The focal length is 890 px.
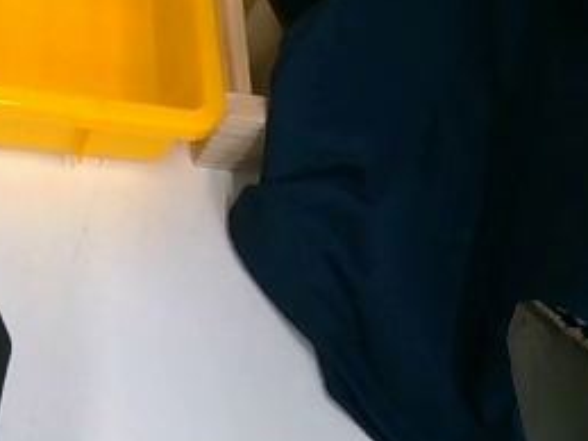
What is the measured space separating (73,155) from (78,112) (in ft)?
0.194

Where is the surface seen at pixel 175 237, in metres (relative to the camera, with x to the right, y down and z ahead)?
(-0.064, 0.008, 0.469)

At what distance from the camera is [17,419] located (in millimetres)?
394

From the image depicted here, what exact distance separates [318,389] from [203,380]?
6.4 centimetres

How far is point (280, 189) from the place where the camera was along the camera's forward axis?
0.466 meters

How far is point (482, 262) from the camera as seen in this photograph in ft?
1.576

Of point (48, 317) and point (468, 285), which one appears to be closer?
point (48, 317)

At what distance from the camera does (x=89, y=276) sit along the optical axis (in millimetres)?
439

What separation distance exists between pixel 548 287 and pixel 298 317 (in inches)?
5.06

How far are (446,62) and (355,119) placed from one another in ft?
0.189

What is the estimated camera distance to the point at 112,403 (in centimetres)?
41.6

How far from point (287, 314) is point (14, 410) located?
14.9 cm

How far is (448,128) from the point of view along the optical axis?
0.482 meters

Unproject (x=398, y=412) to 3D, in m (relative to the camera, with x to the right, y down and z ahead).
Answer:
(0.054, 0.101, 0.473)

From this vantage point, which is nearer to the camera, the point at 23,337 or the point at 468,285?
the point at 23,337

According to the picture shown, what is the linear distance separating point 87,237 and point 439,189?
18.9 cm

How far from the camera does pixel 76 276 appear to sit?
43.5 cm

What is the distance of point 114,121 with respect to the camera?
1.357ft

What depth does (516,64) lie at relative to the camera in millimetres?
462

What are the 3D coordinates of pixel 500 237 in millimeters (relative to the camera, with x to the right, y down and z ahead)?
(108, 8, 471)
